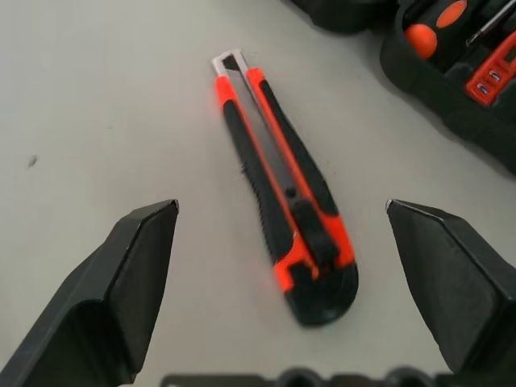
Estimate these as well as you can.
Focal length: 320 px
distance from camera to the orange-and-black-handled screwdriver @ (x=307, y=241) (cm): 14.4
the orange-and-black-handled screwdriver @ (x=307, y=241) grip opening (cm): 3.4
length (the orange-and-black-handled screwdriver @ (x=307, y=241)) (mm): 140
